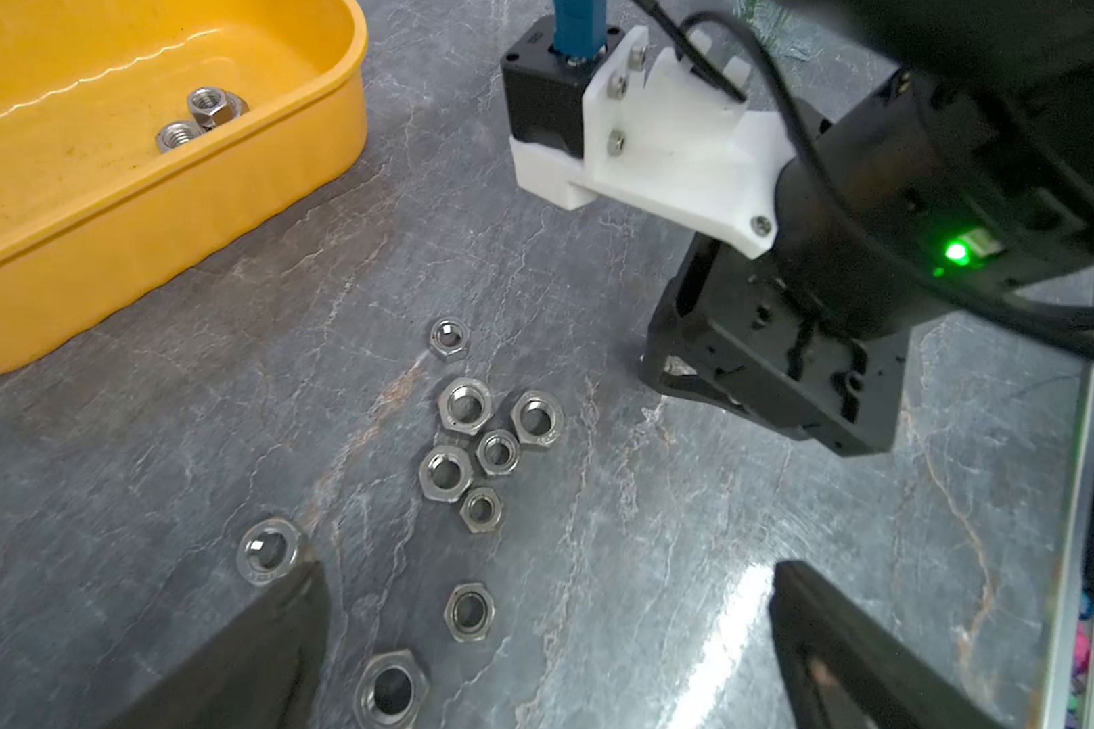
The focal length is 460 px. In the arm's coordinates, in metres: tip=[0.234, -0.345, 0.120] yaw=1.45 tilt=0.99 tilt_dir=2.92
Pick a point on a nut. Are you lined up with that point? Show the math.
Nut: pixel (391, 683)
Where the gripper would land if it went straight down: (505, 591)
Offset right in the image ≈ -0.041 m
Offset up in the image ≈ -0.028 m
Image right, in the arm's axes = (cos(yaw), sin(yaw)) = (cos(1.45), sin(1.45)) = (0.121, 0.993)
Image up, in the arm's axes = (-sin(yaw), cos(yaw)) = (-0.993, 0.121)
Move = offset right · image right + offset up · image up = -0.041 · (0.121, 0.993) + (-0.028) · (-0.993, 0.121) = (0.023, -0.044) m
Target = tip + move = (0.234, -0.345) + (0.023, -0.044) = (0.257, -0.389) m
Length of the move = √(0.023² + (-0.044)²) = 0.050 m
Lined up (within 0.02 m)? 0.050 ≥ 0.02, so no
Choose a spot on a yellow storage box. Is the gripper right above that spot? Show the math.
Yellow storage box: pixel (57, 32)
Where the gripper would land if it went straight down: (505, 591)
Offset right in the image ≈ -0.248 m
Offset up in the image ≈ 0.240 m
Image right, in the arm's axes = (cos(yaw), sin(yaw)) = (cos(1.45), sin(1.45)) = (0.121, 0.993)
Image up, in the arm's axes = (-sin(yaw), cos(yaw)) = (-0.993, 0.121)
Move = offset right · image right + offset up · image up = -0.248 · (0.121, 0.993) + 0.240 · (-0.993, 0.121) = (-0.268, -0.217) m
Target = tip + move = (0.234, -0.345) + (-0.268, -0.217) = (-0.034, -0.562) m
Length of the move = √((-0.268)² + (-0.217)²) = 0.345 m
Lined up (within 0.02 m)? 0.345 ≥ 0.02, so no
